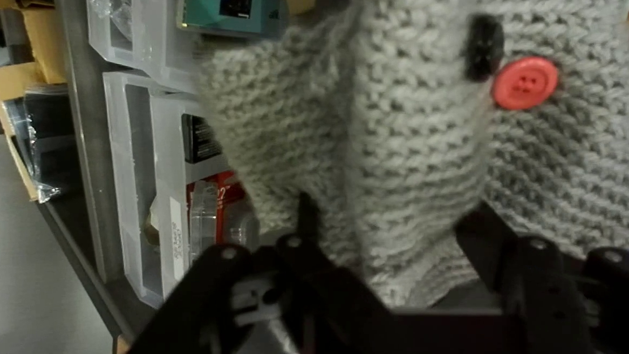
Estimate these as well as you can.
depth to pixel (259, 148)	6.1 inches
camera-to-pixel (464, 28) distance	4.4 inches
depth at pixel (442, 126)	4.6 inches
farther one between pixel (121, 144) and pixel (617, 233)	Pixel (121, 144)
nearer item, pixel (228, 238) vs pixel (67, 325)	Pixel (228, 238)
